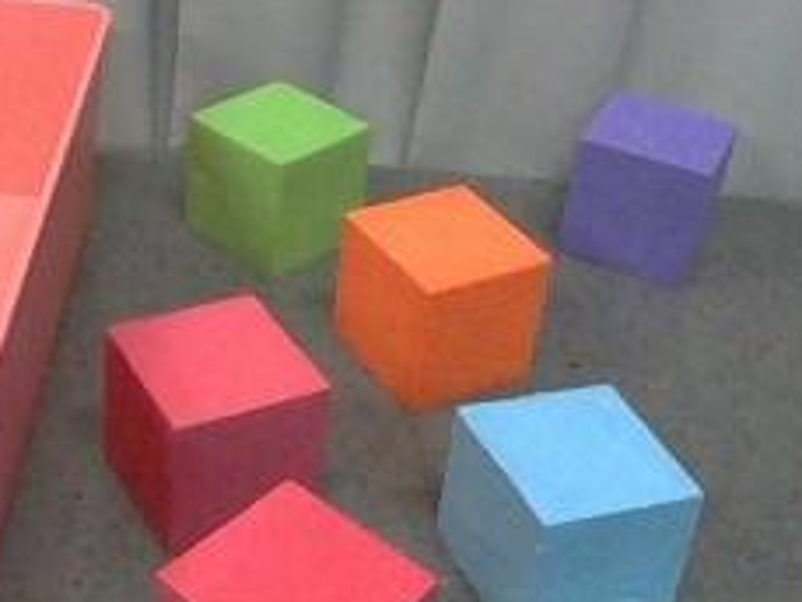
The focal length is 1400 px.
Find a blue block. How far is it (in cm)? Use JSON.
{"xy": [565, 512], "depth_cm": 43.0}
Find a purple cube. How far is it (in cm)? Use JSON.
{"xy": [653, 155], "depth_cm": 62.7}
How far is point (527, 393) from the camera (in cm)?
57.8
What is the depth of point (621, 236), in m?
0.651
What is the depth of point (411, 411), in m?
0.561
